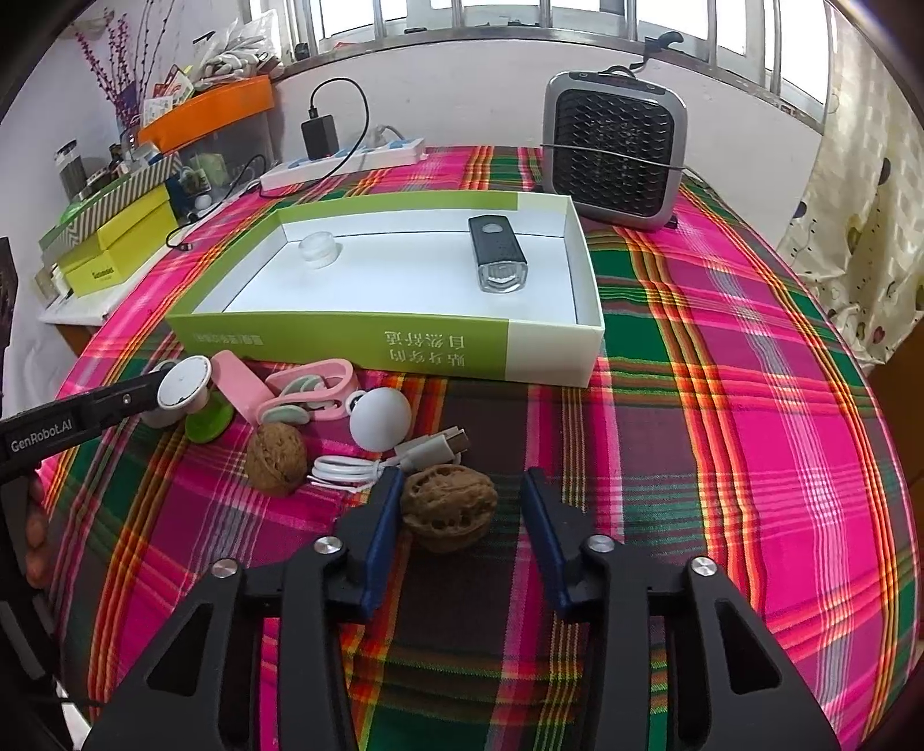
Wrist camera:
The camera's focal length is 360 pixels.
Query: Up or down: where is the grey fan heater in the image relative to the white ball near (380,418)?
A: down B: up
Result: B
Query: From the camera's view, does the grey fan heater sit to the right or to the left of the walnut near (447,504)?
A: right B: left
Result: A
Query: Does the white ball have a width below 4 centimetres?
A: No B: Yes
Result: B
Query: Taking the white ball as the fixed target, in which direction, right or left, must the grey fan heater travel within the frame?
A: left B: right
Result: A
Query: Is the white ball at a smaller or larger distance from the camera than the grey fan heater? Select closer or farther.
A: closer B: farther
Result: A
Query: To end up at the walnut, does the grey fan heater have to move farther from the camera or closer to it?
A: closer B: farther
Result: A
